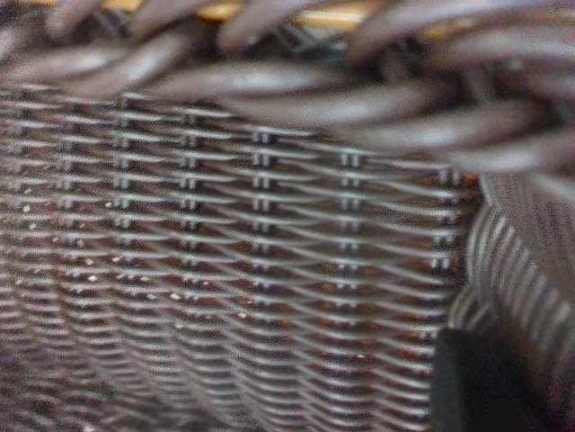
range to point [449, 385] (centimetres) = 10.7
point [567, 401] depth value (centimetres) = 10.7
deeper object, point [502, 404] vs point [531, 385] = point [531, 385]
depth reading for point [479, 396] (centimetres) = 9.5
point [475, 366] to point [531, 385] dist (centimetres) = 2.3
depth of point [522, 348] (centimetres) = 12.0
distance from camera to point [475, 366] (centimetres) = 10.4
